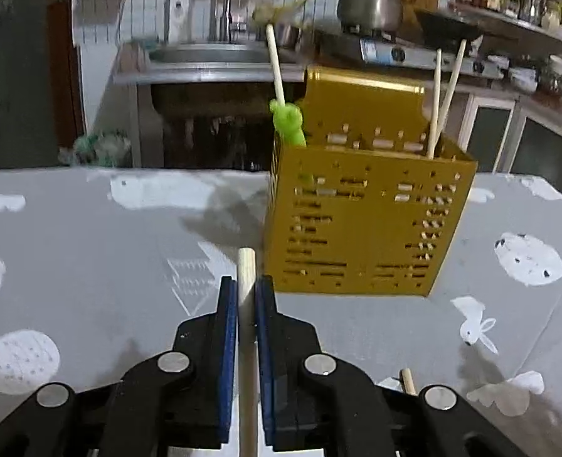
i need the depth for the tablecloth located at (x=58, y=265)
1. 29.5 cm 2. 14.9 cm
1.
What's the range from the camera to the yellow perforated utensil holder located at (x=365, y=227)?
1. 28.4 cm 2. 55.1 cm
1.
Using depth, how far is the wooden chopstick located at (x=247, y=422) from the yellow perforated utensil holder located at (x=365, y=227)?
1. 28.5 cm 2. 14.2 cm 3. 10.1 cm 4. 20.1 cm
4.
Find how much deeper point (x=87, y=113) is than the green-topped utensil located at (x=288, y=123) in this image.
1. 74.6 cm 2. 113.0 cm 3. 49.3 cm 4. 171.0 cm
2.
